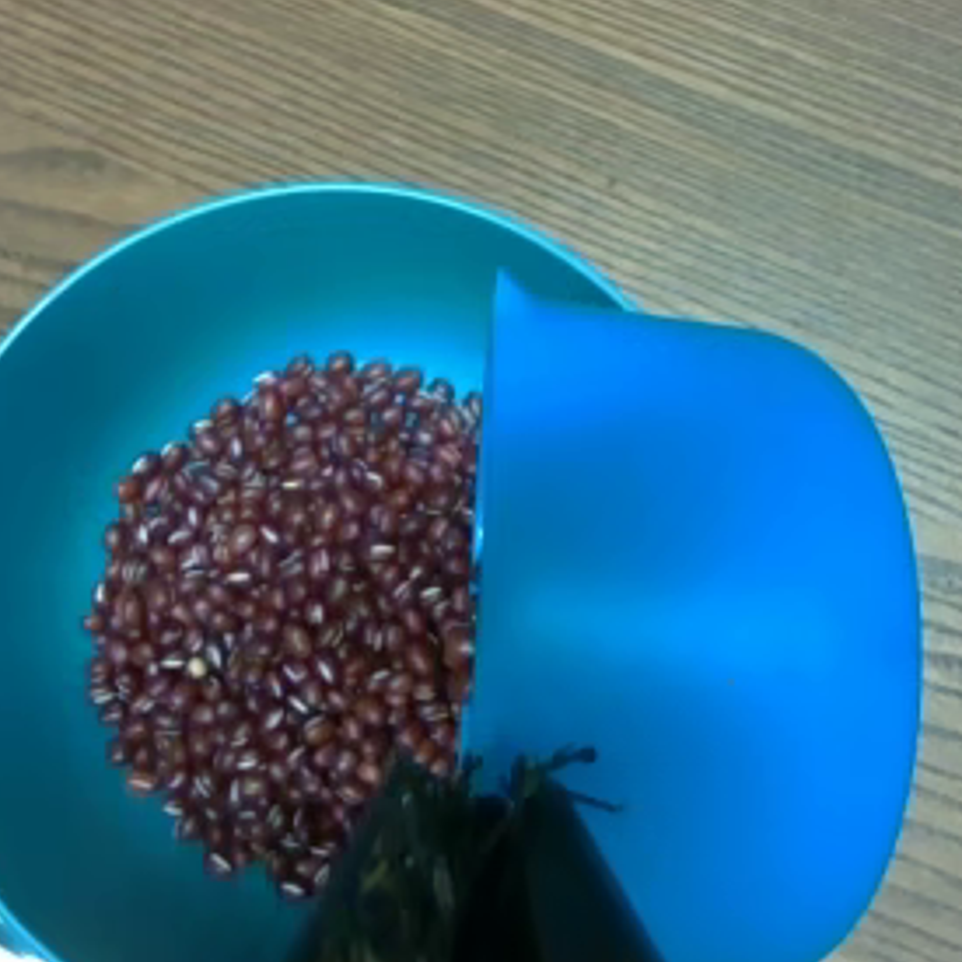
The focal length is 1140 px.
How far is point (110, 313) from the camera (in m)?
0.242
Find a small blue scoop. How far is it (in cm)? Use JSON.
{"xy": [701, 641], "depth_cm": 10.6}
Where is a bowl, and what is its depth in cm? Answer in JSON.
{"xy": [306, 267], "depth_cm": 25.6}
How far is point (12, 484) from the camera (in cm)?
24.6
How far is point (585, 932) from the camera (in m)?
0.064
